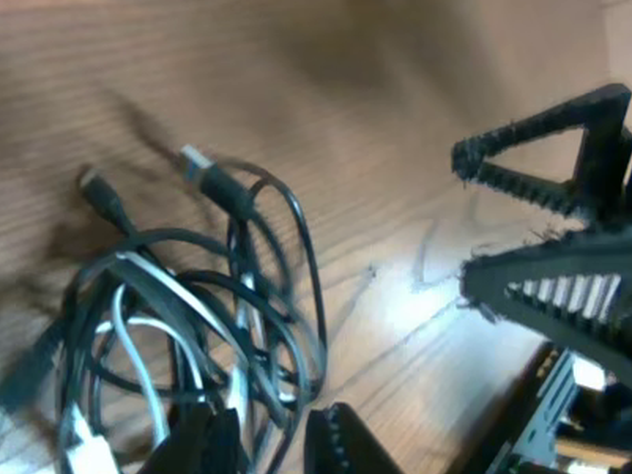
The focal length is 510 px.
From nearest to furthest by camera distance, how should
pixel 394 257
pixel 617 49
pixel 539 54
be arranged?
pixel 394 257, pixel 539 54, pixel 617 49

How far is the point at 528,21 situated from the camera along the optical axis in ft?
1.823

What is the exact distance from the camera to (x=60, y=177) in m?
0.195

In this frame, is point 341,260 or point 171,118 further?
point 341,260

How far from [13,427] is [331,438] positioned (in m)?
0.157

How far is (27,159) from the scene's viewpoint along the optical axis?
18.6 cm

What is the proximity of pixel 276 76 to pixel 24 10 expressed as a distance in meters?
0.132

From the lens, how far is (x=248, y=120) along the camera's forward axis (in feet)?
0.880

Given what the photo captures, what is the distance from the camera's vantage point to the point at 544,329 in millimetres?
179

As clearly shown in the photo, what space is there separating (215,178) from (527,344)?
1.387 feet

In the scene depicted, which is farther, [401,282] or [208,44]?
[401,282]

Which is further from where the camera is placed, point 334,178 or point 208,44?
point 334,178

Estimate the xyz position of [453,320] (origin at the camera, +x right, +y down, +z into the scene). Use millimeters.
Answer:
(110, 68, 426)

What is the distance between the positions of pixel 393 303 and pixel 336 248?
72 millimetres

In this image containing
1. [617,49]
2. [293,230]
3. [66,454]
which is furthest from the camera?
[617,49]

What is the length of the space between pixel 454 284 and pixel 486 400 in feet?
0.403

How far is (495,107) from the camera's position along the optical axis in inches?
19.38

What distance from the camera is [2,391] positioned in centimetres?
17.6

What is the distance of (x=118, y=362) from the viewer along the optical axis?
0.208m

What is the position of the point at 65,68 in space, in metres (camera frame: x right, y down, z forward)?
(-0.100, -0.067, 0.197)

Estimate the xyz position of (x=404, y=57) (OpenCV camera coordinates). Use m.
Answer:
(0.062, -0.129, 0.378)

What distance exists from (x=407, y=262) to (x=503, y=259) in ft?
0.672

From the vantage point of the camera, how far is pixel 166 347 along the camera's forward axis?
0.747 ft
